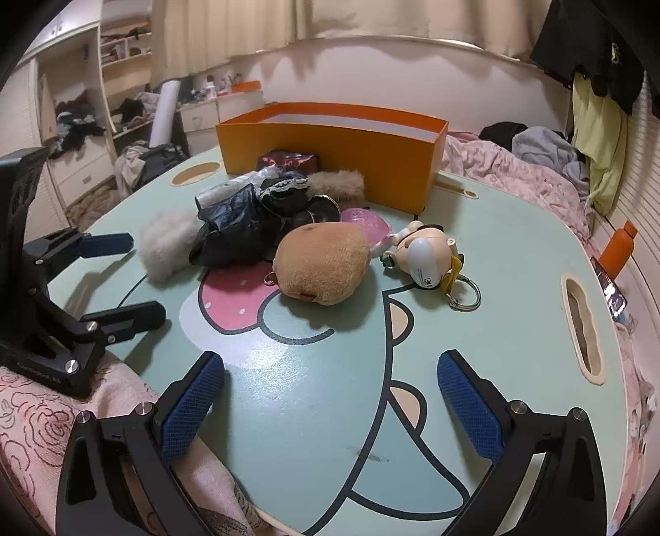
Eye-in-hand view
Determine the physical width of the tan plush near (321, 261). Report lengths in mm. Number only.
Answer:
51
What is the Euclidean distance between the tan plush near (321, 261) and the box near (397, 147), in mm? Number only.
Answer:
115
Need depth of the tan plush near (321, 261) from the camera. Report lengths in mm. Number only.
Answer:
122
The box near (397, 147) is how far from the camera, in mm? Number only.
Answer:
168
